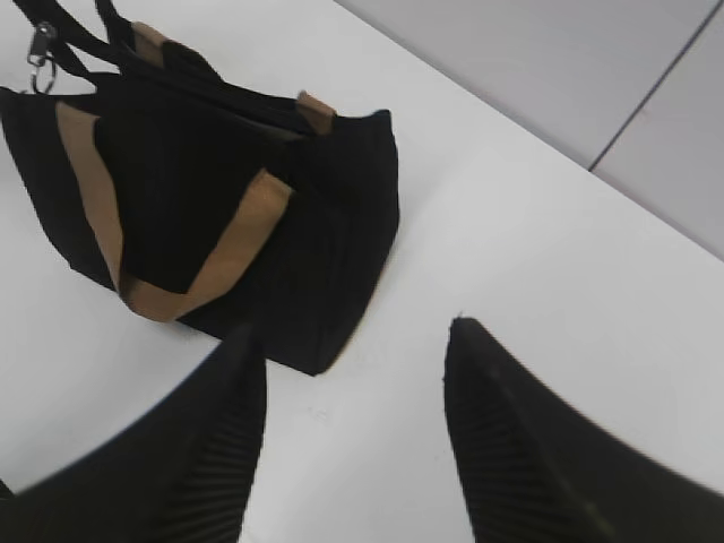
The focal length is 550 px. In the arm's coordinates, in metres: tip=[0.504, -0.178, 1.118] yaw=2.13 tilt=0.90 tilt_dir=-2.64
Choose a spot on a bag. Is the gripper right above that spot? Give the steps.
Bag: pixel (224, 204)
Where the gripper would land: (319, 489)
Offset right in the picture ≈ -0.066 m
Offset up in the picture ≈ 0.151 m
Picture right, in the arm's axes = (cos(yaw), sin(yaw)) = (cos(2.13), sin(2.13)) = (-0.531, 0.848)
Picture up, in the arm's axes = (-sin(yaw), cos(yaw)) = (-0.848, -0.531)
Move = offset right * picture right + offset up * picture up = -0.066 * (-0.531, 0.848) + 0.151 * (-0.848, -0.531) = (-0.093, -0.136) m
Target = tip + move = (0.504, -0.178) + (-0.093, -0.136) = (0.411, -0.314) m
Distance to move = sqrt((-0.093)^2 + (-0.136)^2) = 0.165 m
Lined up (within 0.02 m)? 0.165 >= 0.02, so no
